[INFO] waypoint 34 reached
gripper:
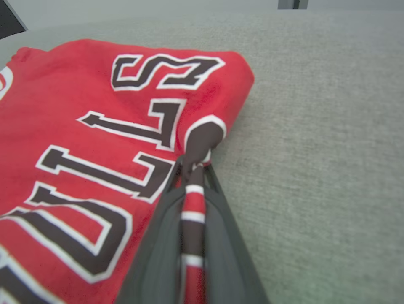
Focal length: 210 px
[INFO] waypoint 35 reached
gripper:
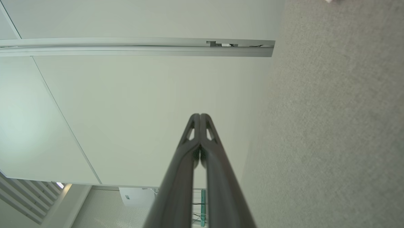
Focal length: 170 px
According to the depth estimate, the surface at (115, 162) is 1093 millimeters from the camera.
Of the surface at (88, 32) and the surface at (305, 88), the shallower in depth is the surface at (305, 88).
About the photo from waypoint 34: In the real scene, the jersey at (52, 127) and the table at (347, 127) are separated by 164 millimeters, point to point.
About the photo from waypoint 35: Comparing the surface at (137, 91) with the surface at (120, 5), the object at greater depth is the surface at (137, 91).
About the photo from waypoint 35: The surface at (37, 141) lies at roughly 977 millimeters from the camera.
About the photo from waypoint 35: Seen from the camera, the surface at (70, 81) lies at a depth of 737 millimeters.
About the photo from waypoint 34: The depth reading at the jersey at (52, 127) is 116 millimeters.
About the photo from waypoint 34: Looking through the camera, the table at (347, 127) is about 111 millimeters away.
